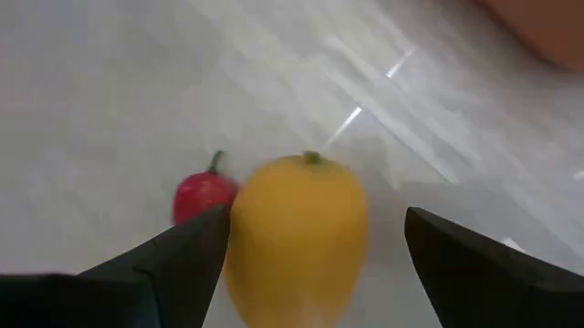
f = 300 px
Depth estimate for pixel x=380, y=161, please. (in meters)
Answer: I'd say 0.141 m.
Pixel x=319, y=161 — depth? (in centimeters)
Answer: About 11.9 cm from the camera.
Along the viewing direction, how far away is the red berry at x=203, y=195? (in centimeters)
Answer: Its depth is about 13.9 cm.
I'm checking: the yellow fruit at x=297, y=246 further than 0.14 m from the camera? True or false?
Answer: false
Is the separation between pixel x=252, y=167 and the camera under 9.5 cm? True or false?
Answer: false
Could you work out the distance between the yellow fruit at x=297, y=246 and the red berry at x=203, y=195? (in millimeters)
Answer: Roughly 58 mm.
